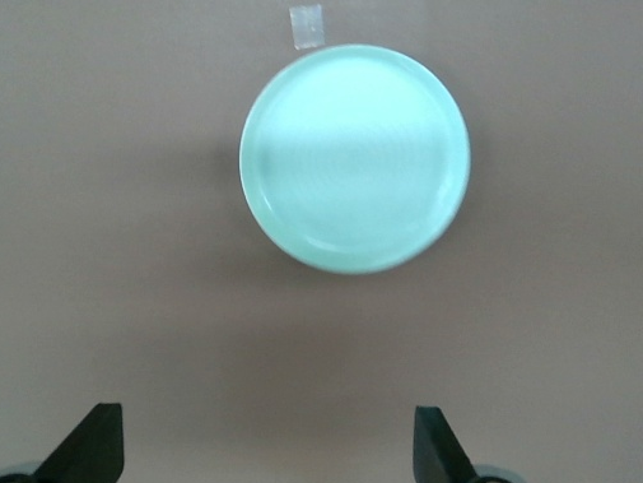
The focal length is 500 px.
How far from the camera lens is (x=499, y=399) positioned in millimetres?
486

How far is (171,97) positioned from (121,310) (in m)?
0.20

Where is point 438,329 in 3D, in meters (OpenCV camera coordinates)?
(0.108, 0.081, 0.461)

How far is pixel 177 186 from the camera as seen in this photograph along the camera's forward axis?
1.365ft

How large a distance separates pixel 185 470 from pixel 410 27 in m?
0.48

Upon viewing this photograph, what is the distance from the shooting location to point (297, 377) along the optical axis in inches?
18.77

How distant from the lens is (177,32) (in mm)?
377

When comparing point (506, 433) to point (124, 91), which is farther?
point (506, 433)

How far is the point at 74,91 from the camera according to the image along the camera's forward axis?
389mm

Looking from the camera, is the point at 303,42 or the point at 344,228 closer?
the point at 303,42

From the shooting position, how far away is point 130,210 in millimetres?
423

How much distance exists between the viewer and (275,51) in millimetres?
383

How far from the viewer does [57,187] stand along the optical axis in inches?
16.34

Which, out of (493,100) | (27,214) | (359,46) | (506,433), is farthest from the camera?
(506,433)

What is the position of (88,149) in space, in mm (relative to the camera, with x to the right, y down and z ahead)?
(-196, -77, 405)

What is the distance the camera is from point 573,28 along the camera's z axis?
37.9 centimetres

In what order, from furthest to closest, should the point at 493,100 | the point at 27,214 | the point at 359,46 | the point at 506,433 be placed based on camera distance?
1. the point at 506,433
2. the point at 27,214
3. the point at 493,100
4. the point at 359,46

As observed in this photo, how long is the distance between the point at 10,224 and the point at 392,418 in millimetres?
400

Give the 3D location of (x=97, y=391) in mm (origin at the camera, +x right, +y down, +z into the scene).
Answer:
(-223, 149, 482)

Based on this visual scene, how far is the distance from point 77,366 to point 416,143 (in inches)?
15.01

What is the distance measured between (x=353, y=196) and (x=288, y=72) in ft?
0.38

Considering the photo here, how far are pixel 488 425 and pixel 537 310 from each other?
129 millimetres

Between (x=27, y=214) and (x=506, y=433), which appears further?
(x=506, y=433)
